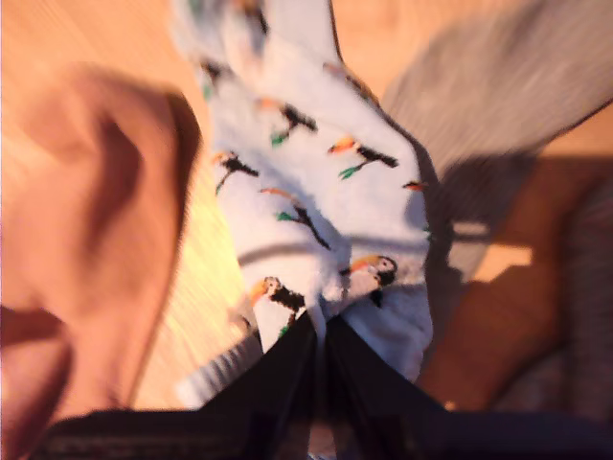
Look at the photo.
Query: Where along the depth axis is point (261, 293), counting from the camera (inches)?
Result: Estimated at 5.3 inches.
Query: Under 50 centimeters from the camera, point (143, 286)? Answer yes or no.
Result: Yes
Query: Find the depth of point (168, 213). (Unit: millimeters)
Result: 203 millimeters.
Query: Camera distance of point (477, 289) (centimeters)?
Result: Looks like 18.9 centimeters.
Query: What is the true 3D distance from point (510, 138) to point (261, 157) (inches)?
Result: Straight line: 3.9 inches.
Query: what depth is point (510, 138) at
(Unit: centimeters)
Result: It's about 16.8 centimeters away.
